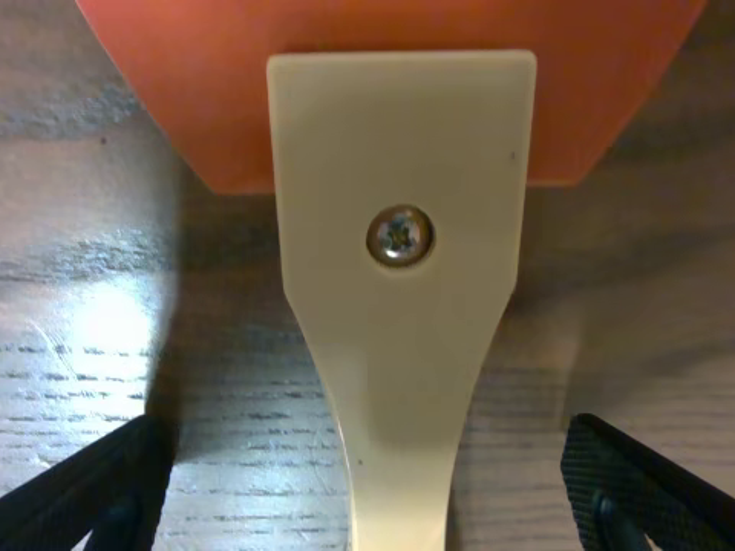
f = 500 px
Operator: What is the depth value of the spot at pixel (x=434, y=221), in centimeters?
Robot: 6.4
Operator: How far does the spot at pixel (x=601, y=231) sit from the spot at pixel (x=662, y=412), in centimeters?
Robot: 4.3
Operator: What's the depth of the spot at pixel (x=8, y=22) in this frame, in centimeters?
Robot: 7.1
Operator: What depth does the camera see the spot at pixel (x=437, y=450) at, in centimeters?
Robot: 8.4
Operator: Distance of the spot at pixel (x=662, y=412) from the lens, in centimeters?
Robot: 10.1
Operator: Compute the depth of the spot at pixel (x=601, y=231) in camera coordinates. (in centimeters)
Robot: 8.7
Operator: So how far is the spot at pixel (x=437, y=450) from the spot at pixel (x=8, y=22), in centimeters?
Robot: 9.3
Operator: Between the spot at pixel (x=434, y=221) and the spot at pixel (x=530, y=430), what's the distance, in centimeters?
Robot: 5.9
